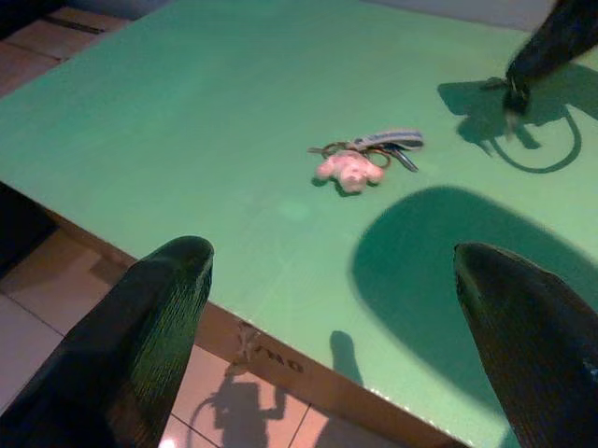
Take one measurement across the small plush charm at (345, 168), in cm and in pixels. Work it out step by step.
True size: about 4.5 cm
Endpoints: (326, 159), (376, 183)
Size in pixels = sqrt((376 - 326)^2 + (183 - 159)^2) = 55 px
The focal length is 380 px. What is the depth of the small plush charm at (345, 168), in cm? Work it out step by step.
Depth = focal length * true size / size in pixels = 380 * 4.5 / 55 = 31.1 cm
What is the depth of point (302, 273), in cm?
26.5
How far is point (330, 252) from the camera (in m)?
0.274
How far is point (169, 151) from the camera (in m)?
0.343
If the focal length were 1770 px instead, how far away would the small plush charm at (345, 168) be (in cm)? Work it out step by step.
Depth = focal length * true size / size in pixels = 1770 * 4.5 / 55 = 144.8 cm
